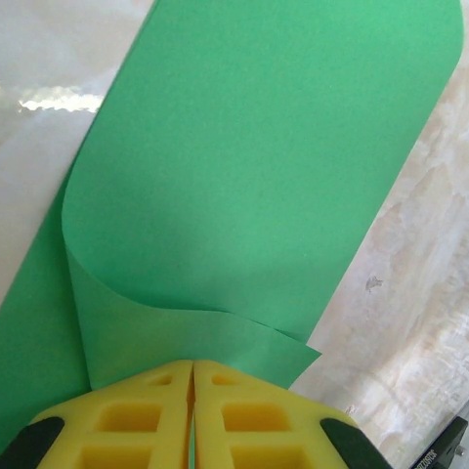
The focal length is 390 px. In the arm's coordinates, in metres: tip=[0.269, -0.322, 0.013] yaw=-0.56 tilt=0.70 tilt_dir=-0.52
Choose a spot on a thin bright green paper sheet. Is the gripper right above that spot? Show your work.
Thin bright green paper sheet: pixel (258, 124)
Spot straight below the gripper: (189, 376)
Error right in the picture ≈ 0.018 m
Error up in the picture ≈ 0.058 m
Picture right, in the arm's axes = (cos(yaw), sin(yaw)) = (cos(-0.56), sin(-0.56)) = (0.847, -0.531)
Picture up, in the arm's axes = (-sin(yaw), cos(yaw)) = (0.531, 0.847)
Move = error right × picture right + error up × picture up = 0.018 × (0.847, -0.531) + 0.058 × (0.531, 0.847) = (0.046, 0.040) m
New position = tip + move = (0.269, -0.322) + (0.046, 0.040) = (0.315, -0.282) m
Distance to move = √(0.046² + 0.040²) = 0.061 m
Lined up (within 0.02 m)? 0.061 ≥ 0.02, so no
